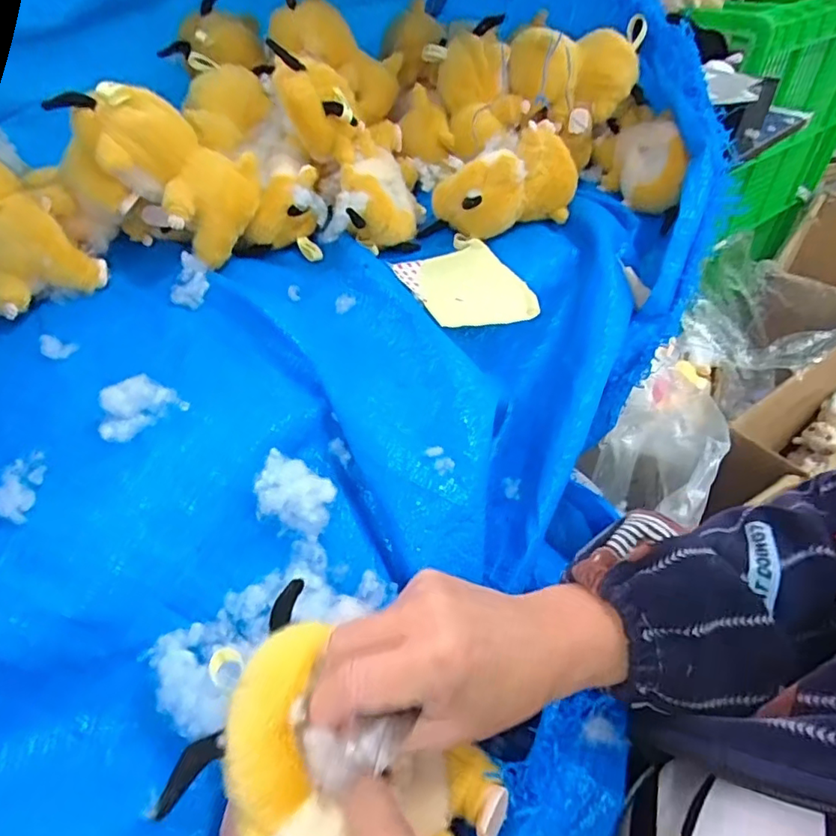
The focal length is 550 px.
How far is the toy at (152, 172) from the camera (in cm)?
47.0
